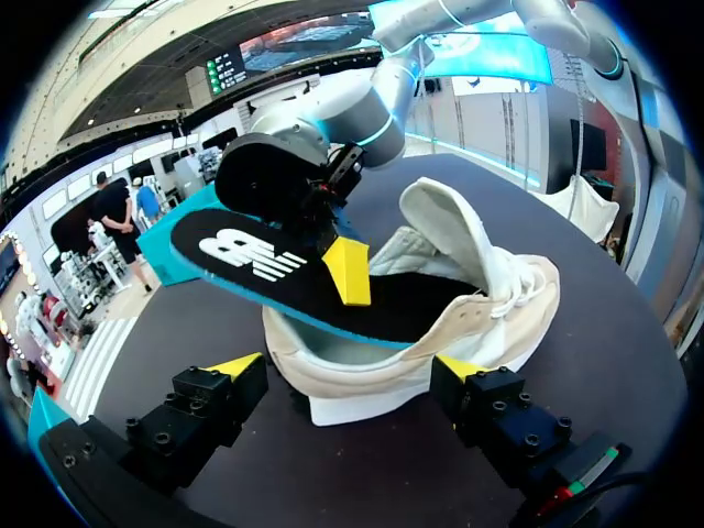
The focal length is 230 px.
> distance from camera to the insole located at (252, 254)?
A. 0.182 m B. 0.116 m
B
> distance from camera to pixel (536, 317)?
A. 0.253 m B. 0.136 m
B
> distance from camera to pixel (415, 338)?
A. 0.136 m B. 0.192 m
A
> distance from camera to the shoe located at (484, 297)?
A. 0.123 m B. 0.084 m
A
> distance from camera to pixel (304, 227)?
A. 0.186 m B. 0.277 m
A
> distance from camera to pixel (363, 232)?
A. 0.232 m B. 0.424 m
B
